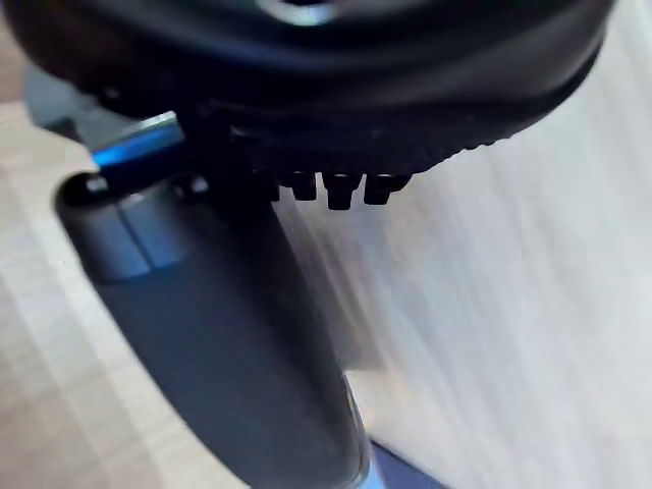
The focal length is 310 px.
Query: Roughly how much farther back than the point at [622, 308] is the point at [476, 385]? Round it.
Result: 10 centimetres
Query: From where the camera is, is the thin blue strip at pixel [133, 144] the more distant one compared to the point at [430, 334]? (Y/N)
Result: N
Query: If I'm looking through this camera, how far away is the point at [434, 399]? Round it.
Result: 27 centimetres
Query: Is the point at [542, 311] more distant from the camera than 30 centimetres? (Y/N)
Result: N
